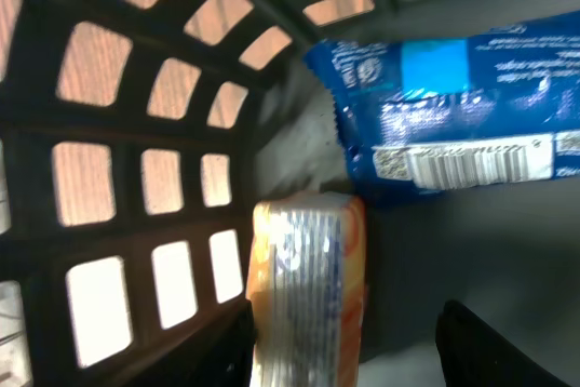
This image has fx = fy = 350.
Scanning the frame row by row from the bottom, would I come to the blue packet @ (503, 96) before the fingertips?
no
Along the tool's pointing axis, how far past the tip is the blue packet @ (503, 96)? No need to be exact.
17mm
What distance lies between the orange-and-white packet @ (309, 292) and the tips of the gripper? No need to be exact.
12mm
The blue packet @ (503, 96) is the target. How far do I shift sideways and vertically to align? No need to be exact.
right 40mm, up 56mm
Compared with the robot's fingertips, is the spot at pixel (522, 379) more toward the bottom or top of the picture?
bottom
